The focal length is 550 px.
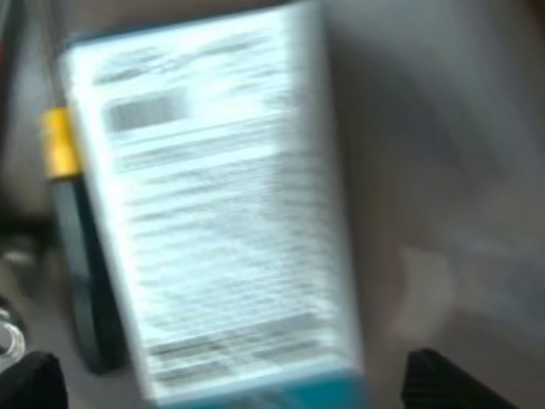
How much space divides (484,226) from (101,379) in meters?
0.169

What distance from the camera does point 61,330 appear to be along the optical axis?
215mm

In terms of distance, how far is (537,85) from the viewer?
0.221 metres

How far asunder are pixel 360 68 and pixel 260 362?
0.115 m

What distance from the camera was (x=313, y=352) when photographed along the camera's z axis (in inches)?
8.09

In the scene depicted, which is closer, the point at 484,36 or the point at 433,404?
the point at 433,404

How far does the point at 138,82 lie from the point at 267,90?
1.59 inches

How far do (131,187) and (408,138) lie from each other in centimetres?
10.8

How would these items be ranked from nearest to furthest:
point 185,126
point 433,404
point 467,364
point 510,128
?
point 433,404 → point 185,126 → point 510,128 → point 467,364

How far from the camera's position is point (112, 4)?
0.188 m

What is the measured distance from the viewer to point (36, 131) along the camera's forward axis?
194 mm

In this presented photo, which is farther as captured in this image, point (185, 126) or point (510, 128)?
point (510, 128)

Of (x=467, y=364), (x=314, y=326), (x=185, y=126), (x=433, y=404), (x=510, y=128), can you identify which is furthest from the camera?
(x=467, y=364)

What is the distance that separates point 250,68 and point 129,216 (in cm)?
6.2

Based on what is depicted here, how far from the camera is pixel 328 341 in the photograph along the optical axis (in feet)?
0.674

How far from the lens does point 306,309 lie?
200 millimetres

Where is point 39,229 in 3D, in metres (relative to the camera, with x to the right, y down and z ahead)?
(-0.089, 0.010, 0.203)

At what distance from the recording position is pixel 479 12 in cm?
21.0

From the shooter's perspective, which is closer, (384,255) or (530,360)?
(384,255)

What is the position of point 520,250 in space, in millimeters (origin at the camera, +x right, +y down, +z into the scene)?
(102, 19, 239)

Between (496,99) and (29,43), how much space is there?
6.92 inches

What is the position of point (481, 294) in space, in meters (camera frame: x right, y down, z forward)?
(0.087, 0.038, 0.241)

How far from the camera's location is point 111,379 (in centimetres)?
22.4
